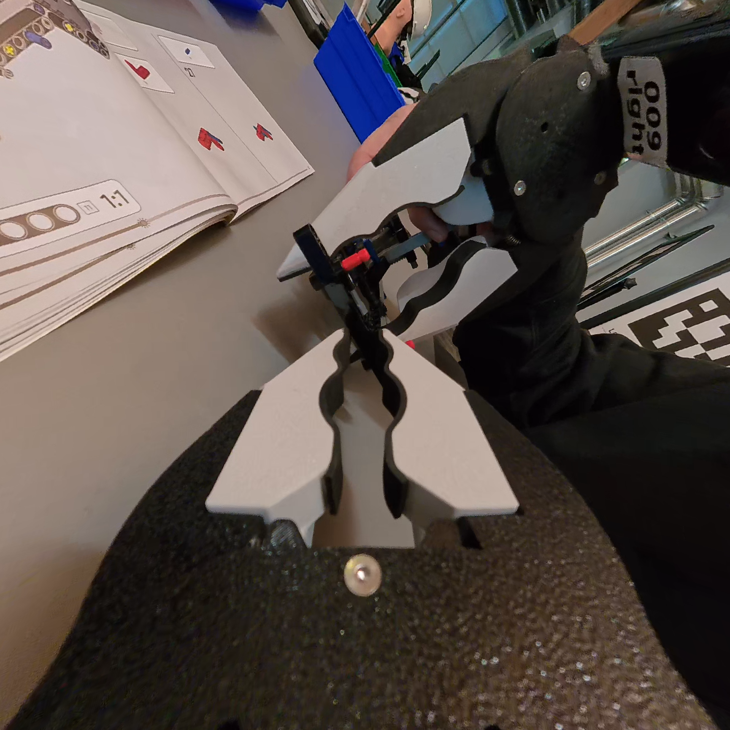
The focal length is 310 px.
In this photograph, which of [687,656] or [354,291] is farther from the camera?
[687,656]

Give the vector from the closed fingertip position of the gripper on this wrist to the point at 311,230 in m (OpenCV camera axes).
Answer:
(-0.022, -0.042, -0.024)

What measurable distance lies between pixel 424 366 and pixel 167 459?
97 millimetres

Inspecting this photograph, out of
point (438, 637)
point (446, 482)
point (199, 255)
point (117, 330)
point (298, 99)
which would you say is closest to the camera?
point (438, 637)

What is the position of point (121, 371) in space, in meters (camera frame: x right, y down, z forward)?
(-0.087, 0.002, 0.110)

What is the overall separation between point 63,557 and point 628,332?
0.904 metres

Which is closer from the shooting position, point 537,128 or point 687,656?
point 537,128

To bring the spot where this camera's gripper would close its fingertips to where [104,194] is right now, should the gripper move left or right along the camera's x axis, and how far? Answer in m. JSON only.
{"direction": "left", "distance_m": 0.101}

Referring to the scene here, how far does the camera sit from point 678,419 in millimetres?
248

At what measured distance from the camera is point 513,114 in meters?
0.123

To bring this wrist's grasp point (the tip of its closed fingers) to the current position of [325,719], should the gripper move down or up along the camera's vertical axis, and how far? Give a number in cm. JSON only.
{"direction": "down", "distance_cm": 5.7}

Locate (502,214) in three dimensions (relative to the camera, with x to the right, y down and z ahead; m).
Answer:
(0.068, -0.074, 0.151)

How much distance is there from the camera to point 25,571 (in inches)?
2.95

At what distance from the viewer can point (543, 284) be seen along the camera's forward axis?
244mm

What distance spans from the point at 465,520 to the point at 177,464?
6.7cm

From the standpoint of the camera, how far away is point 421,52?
14.962 feet

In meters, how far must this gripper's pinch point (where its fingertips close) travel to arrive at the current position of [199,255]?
0.097

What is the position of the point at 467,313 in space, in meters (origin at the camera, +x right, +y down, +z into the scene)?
(0.056, -0.028, 0.167)

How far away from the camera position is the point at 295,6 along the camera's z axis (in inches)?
26.89

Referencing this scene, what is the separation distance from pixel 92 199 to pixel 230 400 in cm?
9.2

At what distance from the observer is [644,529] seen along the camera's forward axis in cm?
21.6

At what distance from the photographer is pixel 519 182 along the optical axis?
0.137 meters

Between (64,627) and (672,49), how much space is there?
0.766ft

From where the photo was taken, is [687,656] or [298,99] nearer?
[687,656]

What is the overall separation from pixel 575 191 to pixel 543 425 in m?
0.245

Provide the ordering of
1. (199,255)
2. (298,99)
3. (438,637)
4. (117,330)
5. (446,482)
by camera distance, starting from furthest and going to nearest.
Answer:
1. (298,99)
2. (199,255)
3. (117,330)
4. (446,482)
5. (438,637)

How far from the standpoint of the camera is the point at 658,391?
0.288 meters
